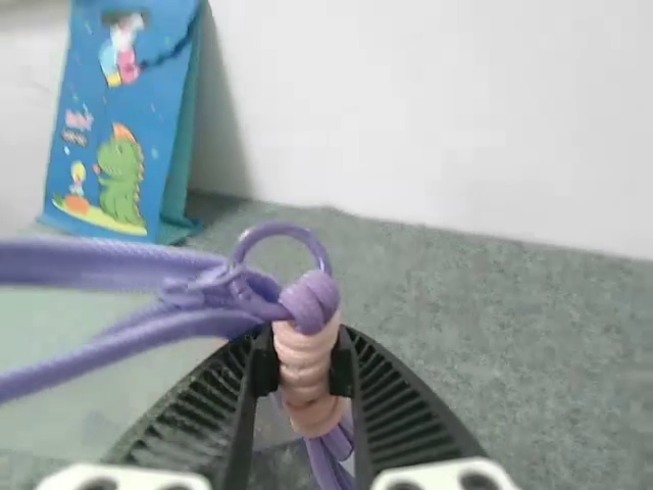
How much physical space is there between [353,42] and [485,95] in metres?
0.12

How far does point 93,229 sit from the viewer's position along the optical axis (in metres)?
0.51

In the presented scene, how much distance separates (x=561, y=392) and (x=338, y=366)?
0.737 ft

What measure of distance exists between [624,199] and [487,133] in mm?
118

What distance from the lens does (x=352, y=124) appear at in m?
0.44

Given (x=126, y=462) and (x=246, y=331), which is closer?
(x=126, y=462)

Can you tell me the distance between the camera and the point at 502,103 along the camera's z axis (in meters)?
0.37

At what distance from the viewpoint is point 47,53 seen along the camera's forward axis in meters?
0.61

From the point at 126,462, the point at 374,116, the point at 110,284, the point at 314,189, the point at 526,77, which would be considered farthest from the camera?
the point at 314,189

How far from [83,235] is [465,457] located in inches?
20.88

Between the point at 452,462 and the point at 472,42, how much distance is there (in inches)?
13.66

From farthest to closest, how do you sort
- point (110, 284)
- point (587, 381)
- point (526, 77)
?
point (526, 77) > point (587, 381) > point (110, 284)

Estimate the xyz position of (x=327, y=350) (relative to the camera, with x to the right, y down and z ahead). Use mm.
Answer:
(-2, 27, 120)

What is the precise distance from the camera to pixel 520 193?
398mm

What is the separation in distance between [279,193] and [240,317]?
16.57 inches

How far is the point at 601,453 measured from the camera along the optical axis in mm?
250

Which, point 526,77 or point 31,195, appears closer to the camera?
point 526,77

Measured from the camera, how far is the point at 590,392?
0.28 m

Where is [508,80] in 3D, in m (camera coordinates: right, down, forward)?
(0.133, -0.127, 0.356)

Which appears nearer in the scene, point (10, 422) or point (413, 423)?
point (413, 423)

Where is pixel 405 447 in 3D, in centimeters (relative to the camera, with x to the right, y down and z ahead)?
(1.2, 3.6, 8.2)

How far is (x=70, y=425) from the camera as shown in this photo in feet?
1.03

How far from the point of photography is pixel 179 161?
46.6cm
